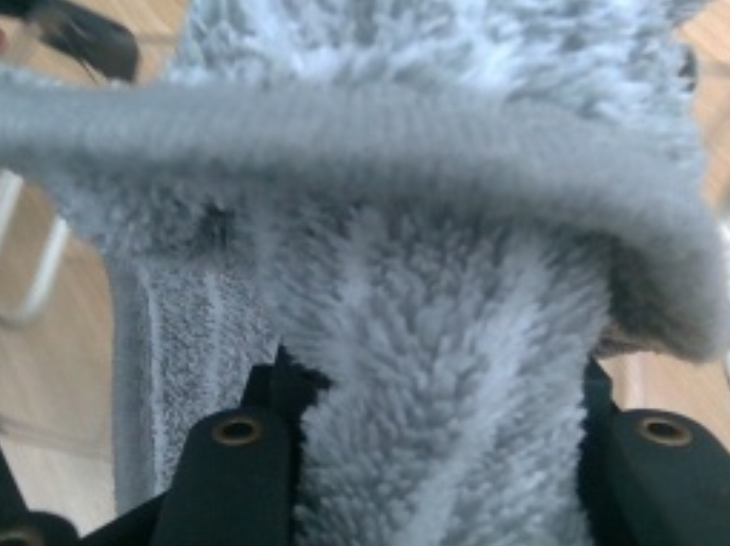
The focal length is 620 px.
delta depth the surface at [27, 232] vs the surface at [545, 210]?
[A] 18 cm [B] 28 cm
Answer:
B
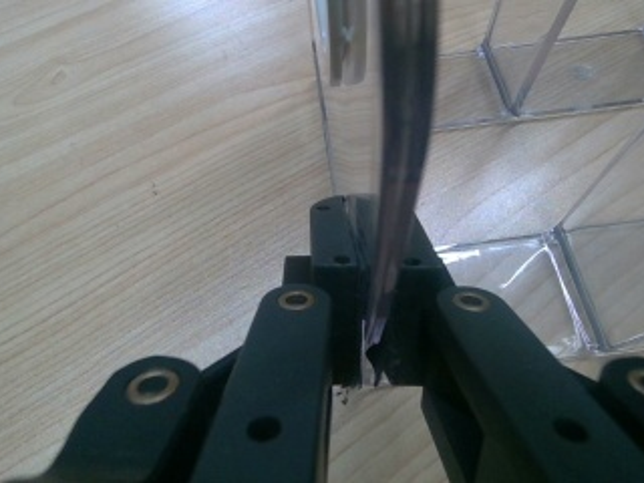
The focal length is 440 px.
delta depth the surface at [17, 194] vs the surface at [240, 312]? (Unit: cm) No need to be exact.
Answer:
3 cm
